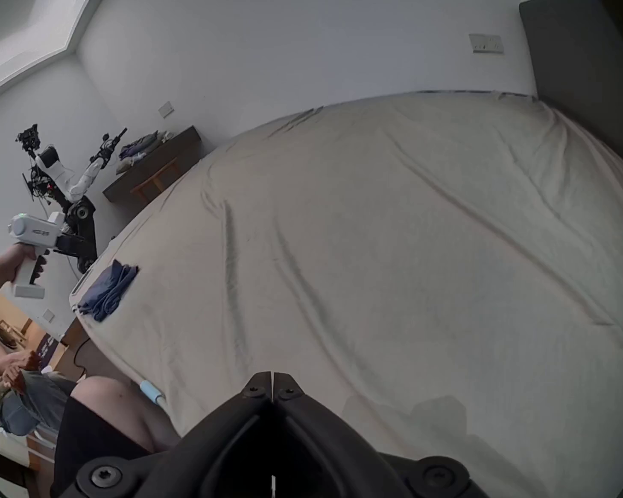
Which is farther from the spot the photo was taken from, the point at x=340, y=429 or the point at x=339, y=70? -> point at x=339, y=70
From where this photo was taken, how far away is the point at x=377, y=312 in mm? -> 254
Which has the lower depth value, the point at x=320, y=75 or the point at x=145, y=274? -> point at x=145, y=274
Which sits further from the lens, the point at x=478, y=293 or the point at x=228, y=310? -> point at x=228, y=310
